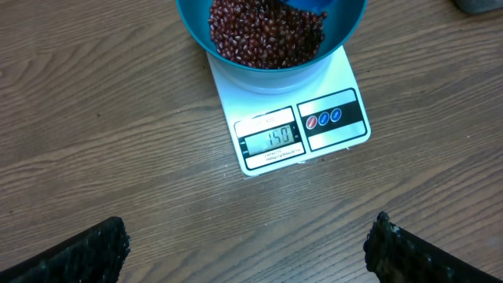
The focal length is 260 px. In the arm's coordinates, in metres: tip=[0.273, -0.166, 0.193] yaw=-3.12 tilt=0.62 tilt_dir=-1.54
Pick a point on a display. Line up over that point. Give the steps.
Display: at (275, 137)
Spot straight below the gripper: (251, 199)
Offset right in the picture ≈ 0.026 m
Offset up in the picture ≈ 0.068 m
Picture right, in the arm's axes = (cos(yaw), sin(yaw)) = (cos(-3.12), sin(-3.12)) = (-1.000, -0.022)
Picture up, in the arm's axes = (-sin(yaw), cos(yaw)) = (0.022, -1.000)
Move = offset right × picture right + offset up × picture up = 0.026 × (-1.000, -0.022) + 0.068 × (0.022, -1.000) = (-0.025, -0.069) m
New position = tip + move = (0.273, -0.166) + (-0.025, -0.069) = (0.248, -0.235) m
Distance to move = √((-0.025)² + (-0.069)²) = 0.073 m
Lined up to begin with (within 0.02 m)? 0.073 ≥ 0.02, so no
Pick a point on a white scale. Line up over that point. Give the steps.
White scale: at (295, 115)
Spot straight below the gripper: (251, 199)
Offset right in the picture ≈ 0.049 m
Offset up in the picture ≈ 0.094 m
Picture right, in the arm's axes = (cos(yaw), sin(yaw)) = (cos(-3.12), sin(-3.12)) = (-1.000, -0.022)
Picture up, in the arm's axes = (-sin(yaw), cos(yaw)) = (0.022, -1.000)
Move = offset right × picture right + offset up × picture up = 0.049 × (-1.000, -0.022) + 0.094 × (0.022, -1.000) = (-0.047, -0.095) m
New position = tip + move = (0.273, -0.166) + (-0.047, -0.095) = (0.226, -0.261) m
Distance to move = √((-0.047)² + (-0.095)²) = 0.106 m
Lined up to begin with (within 0.02 m)? 0.106 ≥ 0.02, so no
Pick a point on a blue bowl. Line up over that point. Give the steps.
Blue bowl: at (344, 14)
Spot straight below the gripper: (251, 199)
Offset right in the picture ≈ 0.088 m
Offset up in the picture ≈ 0.179 m
Picture right, in the arm's axes = (cos(yaw), sin(yaw)) = (cos(-3.12), sin(-3.12)) = (-1.000, -0.022)
Picture up, in the arm's axes = (-sin(yaw), cos(yaw)) = (0.022, -1.000)
Move = offset right × picture right + offset up × picture up = 0.088 × (-1.000, -0.022) + 0.179 × (0.022, -1.000) = (-0.084, -0.181) m
New position = tip + move = (0.273, -0.166) + (-0.084, -0.181) = (0.189, -0.347) m
Distance to move = √((-0.084)² + (-0.181)²) = 0.200 m
Lined up to begin with (within 0.02 m)? 0.200 ≥ 0.02, so no
